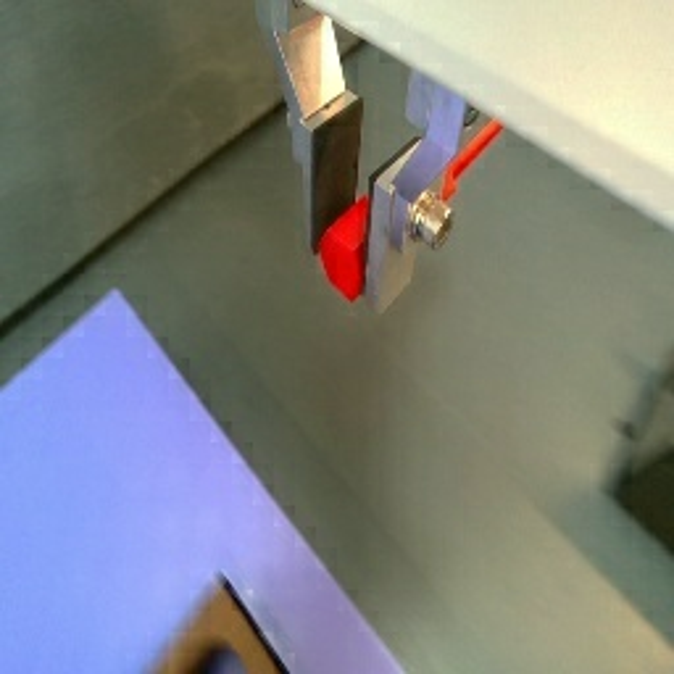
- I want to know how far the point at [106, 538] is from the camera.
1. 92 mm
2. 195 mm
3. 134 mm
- 3
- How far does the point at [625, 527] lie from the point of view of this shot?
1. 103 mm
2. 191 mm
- 2
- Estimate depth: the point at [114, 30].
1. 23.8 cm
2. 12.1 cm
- 1
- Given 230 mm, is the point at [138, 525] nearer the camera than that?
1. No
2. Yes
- 2
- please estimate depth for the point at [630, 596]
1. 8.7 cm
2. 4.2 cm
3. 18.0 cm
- 3
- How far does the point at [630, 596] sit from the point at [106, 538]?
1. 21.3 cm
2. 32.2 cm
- 1
